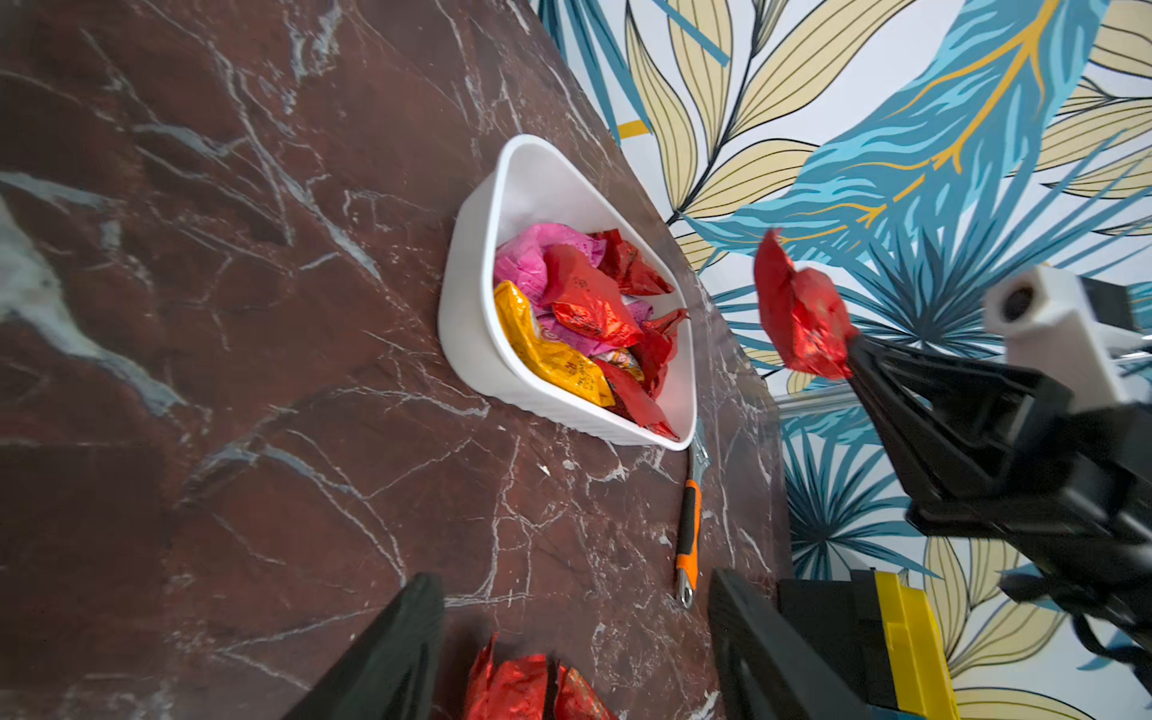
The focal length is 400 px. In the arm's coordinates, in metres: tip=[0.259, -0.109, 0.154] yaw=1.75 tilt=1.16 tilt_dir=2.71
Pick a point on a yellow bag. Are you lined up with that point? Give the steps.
Yellow bag: pixel (549, 358)
Spot straight below the gripper: (313, 561)
Error right in the image ≈ 0.087 m
Error up in the image ≈ 0.102 m
Image right, in the arm's axes = (cos(yaw), sin(yaw)) = (cos(1.75), sin(1.75)) = (-0.178, 0.984)
Image up, in the arm's axes = (-sin(yaw), cos(yaw)) = (-0.984, -0.178)
Move = error right × image right + error up × image up = 0.087 × (-0.178, 0.984) + 0.102 × (-0.984, -0.178) = (-0.116, 0.067) m
Goal = tip + move = (0.259, -0.109) + (-0.116, 0.067) = (0.143, -0.042) m
Length of the move = √((-0.116)² + 0.067²) = 0.134 m
Lined up (within 0.02 m)? 0.134 ≥ 0.02, so no
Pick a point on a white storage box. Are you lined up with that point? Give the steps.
White storage box: pixel (534, 191)
Spot straight below the gripper: (313, 561)
Error right in the image ≈ 0.080 m
Error up in the image ≈ 0.225 m
Image right, in the arm's axes = (cos(yaw), sin(yaw)) = (cos(1.75), sin(1.75)) = (-0.178, 0.984)
Image up, in the arm's axes = (-sin(yaw), cos(yaw)) = (-0.984, -0.178)
Move = error right × image right + error up × image up = 0.080 × (-0.178, 0.984) + 0.225 × (-0.984, -0.178) = (-0.236, 0.039) m
Goal = tip + move = (0.259, -0.109) + (-0.236, 0.039) = (0.023, -0.070) m
Length of the move = √((-0.236)² + 0.039²) = 0.239 m
Lined up (within 0.02 m)? 0.239 ≥ 0.02, so no
